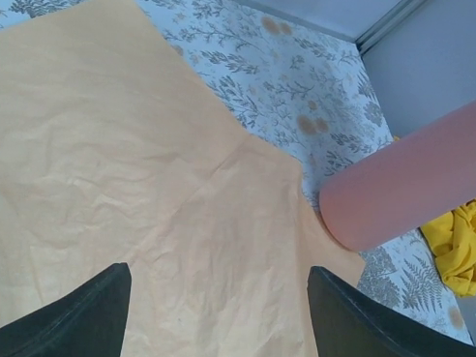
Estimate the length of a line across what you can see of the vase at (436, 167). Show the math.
Real span ≈ 10.1 cm
Edge pixels: (417, 131), (456, 206)
Span in pixels = √((456 − 417)² + (206 − 131)²) = 85 px
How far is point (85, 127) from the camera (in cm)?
44.4
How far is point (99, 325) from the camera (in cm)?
11.2
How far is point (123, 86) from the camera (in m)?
0.493
